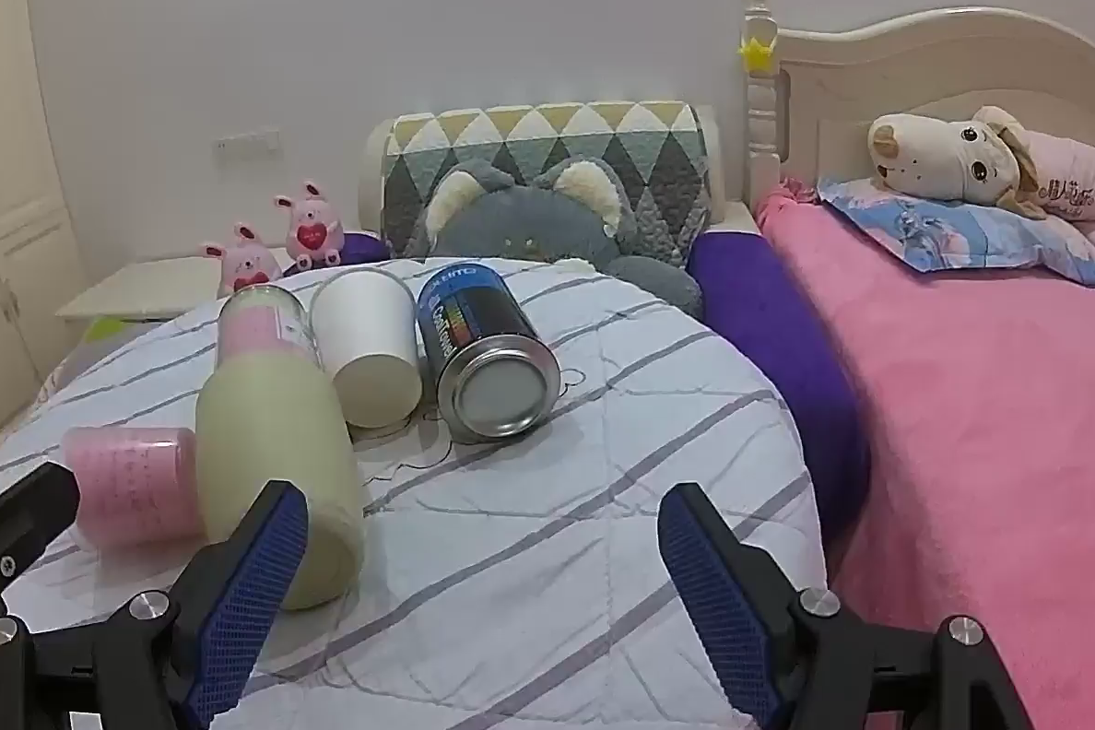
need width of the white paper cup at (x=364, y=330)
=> Approximately 57 mm.
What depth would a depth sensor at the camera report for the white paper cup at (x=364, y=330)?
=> Approximately 317 mm.
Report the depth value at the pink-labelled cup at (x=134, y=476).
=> Approximately 225 mm.
